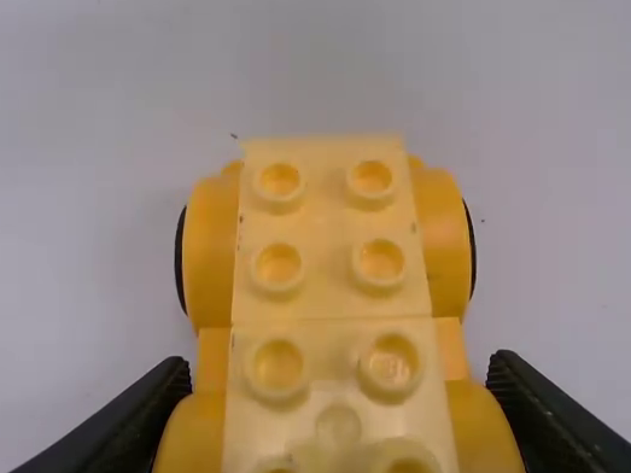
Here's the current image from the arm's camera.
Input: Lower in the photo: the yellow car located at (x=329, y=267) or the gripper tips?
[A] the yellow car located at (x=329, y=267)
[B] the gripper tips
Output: B
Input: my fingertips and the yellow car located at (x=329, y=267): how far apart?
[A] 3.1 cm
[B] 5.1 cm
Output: A
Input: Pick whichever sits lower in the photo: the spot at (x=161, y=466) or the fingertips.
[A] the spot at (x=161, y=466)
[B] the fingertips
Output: A
